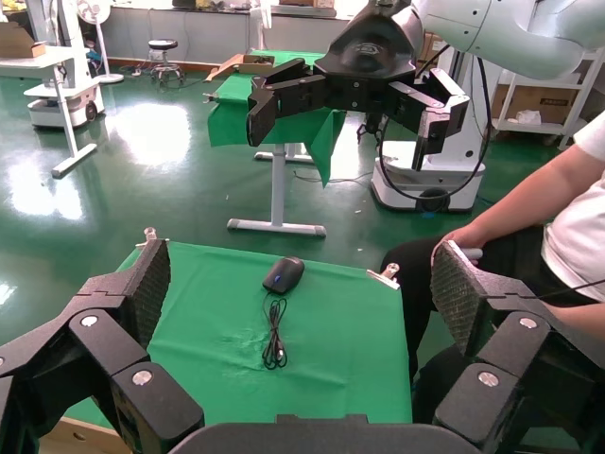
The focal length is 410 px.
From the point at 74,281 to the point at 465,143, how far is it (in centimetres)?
204.6

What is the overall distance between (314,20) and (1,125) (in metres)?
3.087

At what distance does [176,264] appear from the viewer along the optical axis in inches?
33.15

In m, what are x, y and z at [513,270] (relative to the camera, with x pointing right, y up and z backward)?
(0.396, -0.083, -0.798)

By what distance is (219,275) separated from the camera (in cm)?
82.7

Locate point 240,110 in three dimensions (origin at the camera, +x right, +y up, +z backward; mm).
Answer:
(-260, 484, -1698)

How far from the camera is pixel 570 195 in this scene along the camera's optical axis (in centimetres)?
75.9

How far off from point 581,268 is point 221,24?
4705 mm

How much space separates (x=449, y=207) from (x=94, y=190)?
6.954 feet

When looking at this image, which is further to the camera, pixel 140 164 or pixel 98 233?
pixel 140 164

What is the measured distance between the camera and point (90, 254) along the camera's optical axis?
191.5cm

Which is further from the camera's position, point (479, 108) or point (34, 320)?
point (479, 108)

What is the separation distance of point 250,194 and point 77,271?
42.53 inches

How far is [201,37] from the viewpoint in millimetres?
4621

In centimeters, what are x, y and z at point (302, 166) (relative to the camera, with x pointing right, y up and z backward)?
(-1.1, 41.6, -287.2)

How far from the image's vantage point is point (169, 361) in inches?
25.46

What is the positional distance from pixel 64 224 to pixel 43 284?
0.470m

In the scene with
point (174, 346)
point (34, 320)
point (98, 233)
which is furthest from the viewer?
point (98, 233)

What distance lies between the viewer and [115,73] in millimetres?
4588

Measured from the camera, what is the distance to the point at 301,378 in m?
0.651

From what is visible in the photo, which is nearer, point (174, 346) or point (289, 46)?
point (174, 346)

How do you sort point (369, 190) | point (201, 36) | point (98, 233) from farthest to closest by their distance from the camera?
point (201, 36)
point (369, 190)
point (98, 233)

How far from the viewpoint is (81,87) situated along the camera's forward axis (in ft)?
10.316
